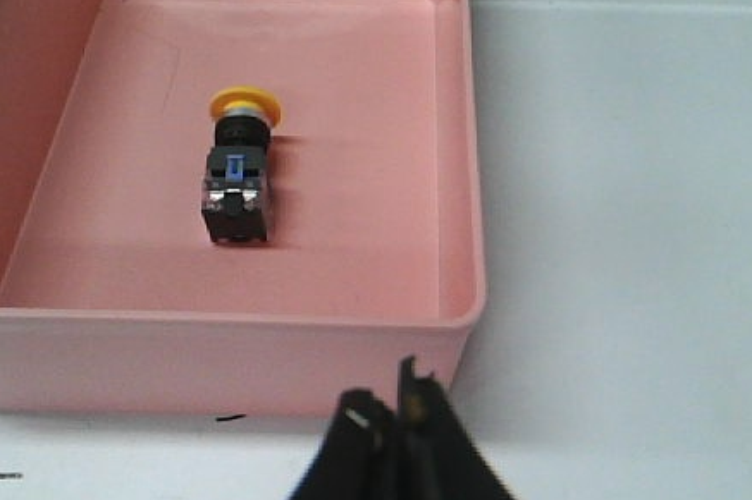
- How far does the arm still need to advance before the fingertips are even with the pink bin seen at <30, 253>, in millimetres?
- Around 299 mm to go.
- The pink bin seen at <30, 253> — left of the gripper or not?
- Yes
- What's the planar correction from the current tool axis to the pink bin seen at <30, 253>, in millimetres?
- Move the gripper 182 mm left and 96 mm down.
